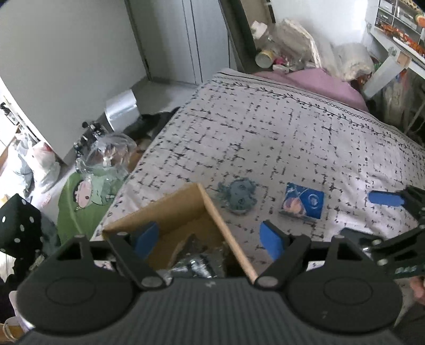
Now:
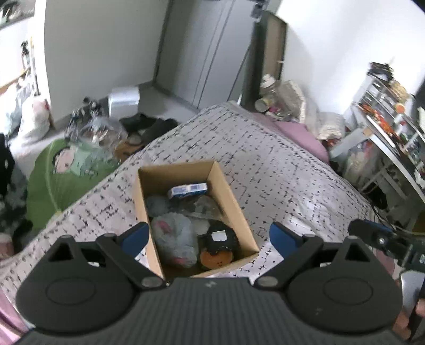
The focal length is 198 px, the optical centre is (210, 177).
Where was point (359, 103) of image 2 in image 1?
[376, 25]
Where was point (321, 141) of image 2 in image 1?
[349, 82]
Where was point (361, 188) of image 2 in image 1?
[407, 126]
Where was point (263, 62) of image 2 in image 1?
[243, 9]
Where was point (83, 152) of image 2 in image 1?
[98, 179]
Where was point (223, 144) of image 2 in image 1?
[223, 133]
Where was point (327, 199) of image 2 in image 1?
[379, 166]
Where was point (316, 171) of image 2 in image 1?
[356, 127]
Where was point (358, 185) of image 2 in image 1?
[403, 123]
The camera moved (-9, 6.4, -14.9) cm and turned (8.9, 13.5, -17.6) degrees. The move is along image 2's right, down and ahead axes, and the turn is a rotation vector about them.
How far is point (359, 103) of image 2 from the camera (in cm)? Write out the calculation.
Match in image 1: (376, 25)
Lens distortion: too large to triangulate
Depth ~ 69.5 cm
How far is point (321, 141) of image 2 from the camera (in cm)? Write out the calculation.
Match in image 1: (349, 82)
Lens distortion: too large to triangulate
Depth ~ 82.6 cm
